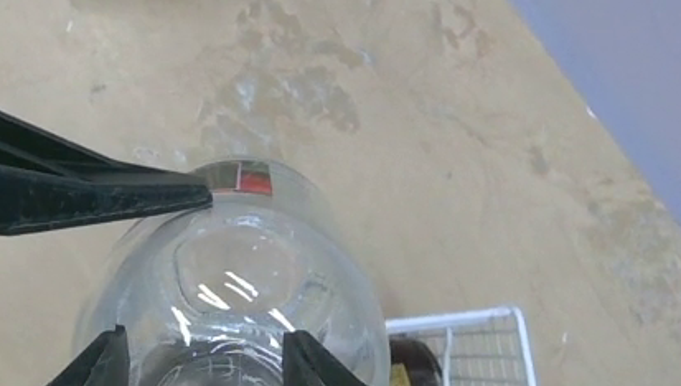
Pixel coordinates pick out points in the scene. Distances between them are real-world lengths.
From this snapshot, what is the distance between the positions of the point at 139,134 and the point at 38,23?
112 millimetres

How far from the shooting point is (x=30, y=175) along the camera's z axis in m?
0.16

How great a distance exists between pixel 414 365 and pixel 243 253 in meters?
0.27

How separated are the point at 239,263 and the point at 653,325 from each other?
48.7 cm

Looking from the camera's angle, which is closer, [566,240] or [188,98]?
[188,98]

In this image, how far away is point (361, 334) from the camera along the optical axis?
20.5 cm

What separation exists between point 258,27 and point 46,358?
0.942ft

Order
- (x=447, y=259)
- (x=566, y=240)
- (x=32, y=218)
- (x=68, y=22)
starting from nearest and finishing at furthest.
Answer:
(x=32, y=218), (x=68, y=22), (x=447, y=259), (x=566, y=240)

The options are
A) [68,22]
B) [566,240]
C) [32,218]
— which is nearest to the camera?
[32,218]

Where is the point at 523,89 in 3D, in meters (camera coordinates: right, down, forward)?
(0.145, -0.084, 0.611)

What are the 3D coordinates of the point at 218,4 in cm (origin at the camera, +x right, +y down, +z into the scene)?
(-9.5, -14.6, 54.1)

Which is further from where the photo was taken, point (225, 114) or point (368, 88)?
point (368, 88)

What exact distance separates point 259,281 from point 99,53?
365 millimetres

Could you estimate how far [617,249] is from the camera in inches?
23.74

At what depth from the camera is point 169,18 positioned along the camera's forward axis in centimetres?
52.6

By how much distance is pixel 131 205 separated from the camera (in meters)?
0.18

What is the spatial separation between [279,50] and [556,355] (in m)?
0.31

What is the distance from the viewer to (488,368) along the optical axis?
45.4 centimetres

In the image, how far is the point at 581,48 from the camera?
2.003ft

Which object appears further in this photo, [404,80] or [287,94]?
[404,80]

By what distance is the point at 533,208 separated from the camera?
0.59m

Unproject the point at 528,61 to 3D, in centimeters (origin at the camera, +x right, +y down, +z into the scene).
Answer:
(15.1, -10.8, 61.8)

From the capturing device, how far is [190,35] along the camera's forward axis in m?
0.53
